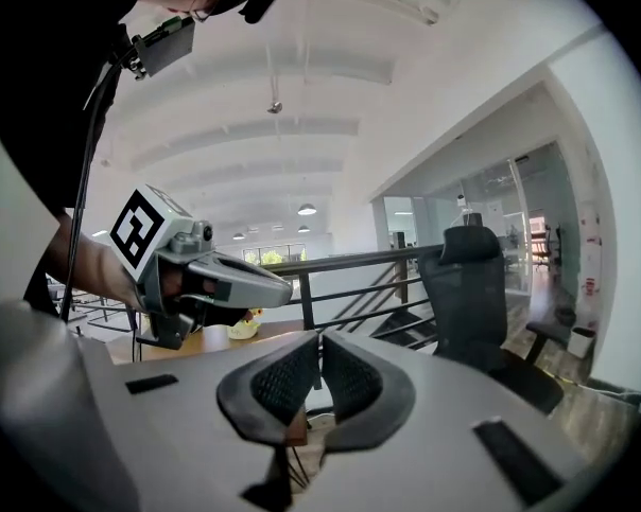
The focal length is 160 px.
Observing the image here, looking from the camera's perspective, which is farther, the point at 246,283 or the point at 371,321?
the point at 371,321

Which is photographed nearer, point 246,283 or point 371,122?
point 246,283

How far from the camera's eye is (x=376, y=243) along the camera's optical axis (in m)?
3.661

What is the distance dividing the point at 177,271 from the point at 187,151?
14.591ft

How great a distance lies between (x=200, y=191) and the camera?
4.303 metres

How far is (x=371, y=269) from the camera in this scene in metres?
2.686

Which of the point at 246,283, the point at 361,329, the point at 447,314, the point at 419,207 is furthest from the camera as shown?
the point at 419,207

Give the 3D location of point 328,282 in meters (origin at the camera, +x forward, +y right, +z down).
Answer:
(2.553, 0.128, 0.425)

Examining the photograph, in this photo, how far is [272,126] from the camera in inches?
111.14

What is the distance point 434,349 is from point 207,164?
576.4 centimetres

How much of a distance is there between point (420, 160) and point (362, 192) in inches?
72.33

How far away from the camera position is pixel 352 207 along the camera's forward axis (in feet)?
15.083

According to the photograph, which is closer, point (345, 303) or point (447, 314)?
point (447, 314)

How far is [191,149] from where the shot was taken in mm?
2604

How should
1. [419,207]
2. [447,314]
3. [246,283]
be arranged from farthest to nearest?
[419,207], [447,314], [246,283]

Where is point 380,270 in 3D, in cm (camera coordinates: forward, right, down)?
(269.6, 103.9, 25.9)

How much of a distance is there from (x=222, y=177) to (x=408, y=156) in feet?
15.644

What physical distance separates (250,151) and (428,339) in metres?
4.892

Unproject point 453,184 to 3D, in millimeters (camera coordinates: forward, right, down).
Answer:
(3076, 3252, -1721)

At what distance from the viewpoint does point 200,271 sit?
12.6 centimetres

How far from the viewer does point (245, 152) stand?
3437mm

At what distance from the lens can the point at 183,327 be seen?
0.136 m

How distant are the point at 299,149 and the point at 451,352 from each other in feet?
15.304
